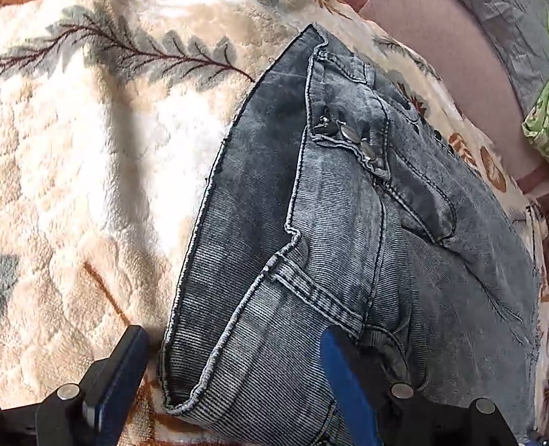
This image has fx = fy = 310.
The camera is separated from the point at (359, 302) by 0.152m.
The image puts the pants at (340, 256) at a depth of 0.158m.
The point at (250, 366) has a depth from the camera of 0.114m.
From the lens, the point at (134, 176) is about 0.131m away.
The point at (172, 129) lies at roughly 0.154m from the camera.
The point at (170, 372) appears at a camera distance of 0.107m.
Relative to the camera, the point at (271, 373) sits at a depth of 0.117m.
